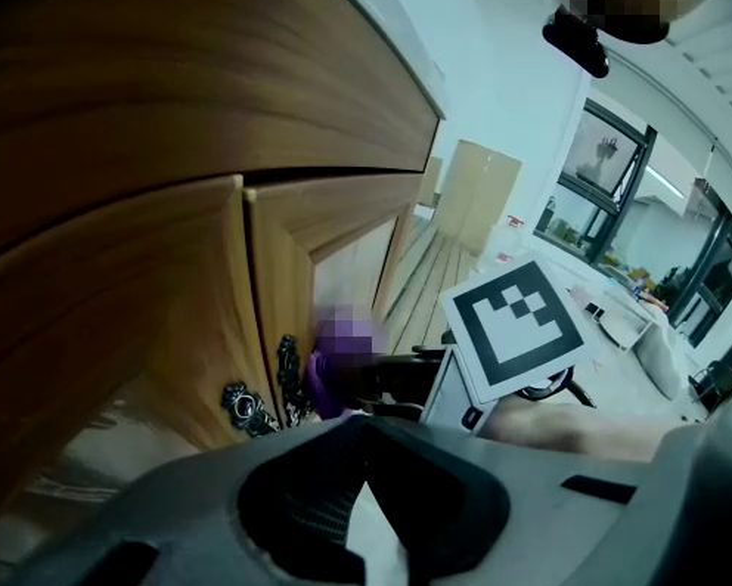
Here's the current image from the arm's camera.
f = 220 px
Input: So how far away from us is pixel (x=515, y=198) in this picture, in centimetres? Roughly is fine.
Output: Approx. 185 cm
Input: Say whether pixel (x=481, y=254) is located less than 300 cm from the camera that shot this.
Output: Yes
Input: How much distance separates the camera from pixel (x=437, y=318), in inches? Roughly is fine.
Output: Approx. 40 in
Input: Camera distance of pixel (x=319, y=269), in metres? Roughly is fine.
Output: Approx. 0.14 m
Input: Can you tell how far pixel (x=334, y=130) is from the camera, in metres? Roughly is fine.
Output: Approx. 0.09 m
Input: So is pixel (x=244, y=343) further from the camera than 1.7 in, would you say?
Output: Yes
